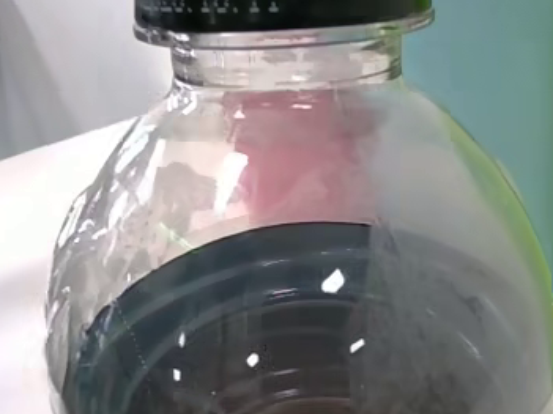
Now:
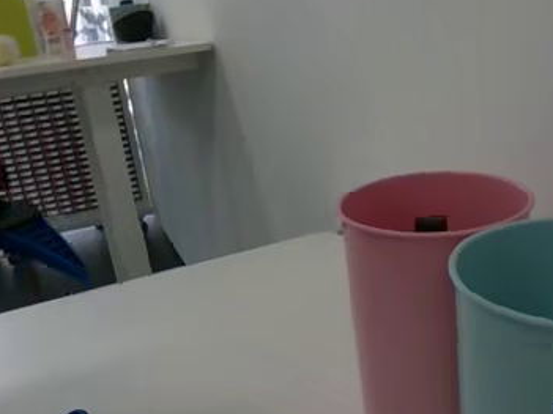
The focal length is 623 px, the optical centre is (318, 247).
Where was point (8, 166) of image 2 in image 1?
out of view
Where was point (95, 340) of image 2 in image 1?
out of view
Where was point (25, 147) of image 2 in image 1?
out of view
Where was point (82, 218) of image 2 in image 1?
out of view
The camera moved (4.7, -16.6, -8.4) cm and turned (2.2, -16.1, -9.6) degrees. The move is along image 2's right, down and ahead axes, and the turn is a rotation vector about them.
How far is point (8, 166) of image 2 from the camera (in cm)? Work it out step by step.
In image 1: out of view, so can't triangulate
Depth ≈ 346.6 cm
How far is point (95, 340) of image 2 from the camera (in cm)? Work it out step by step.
In image 1: out of view, so can't triangulate
Depth ≈ 82.2 cm
